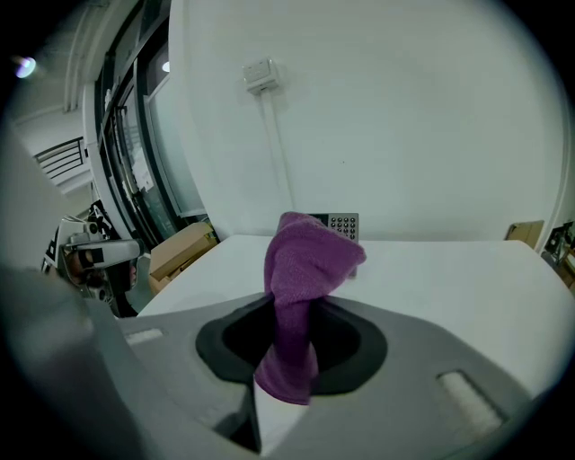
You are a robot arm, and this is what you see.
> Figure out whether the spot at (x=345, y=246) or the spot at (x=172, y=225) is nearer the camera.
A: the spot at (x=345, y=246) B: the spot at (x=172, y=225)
A
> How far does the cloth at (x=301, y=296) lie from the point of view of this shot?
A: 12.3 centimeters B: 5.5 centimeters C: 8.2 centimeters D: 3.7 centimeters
C
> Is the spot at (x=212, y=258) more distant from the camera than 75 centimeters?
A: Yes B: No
B
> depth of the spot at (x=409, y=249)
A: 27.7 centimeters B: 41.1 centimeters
A
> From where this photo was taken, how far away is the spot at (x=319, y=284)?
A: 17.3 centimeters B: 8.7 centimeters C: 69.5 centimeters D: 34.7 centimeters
B
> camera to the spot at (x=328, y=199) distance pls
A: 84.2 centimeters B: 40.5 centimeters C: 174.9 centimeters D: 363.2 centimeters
B
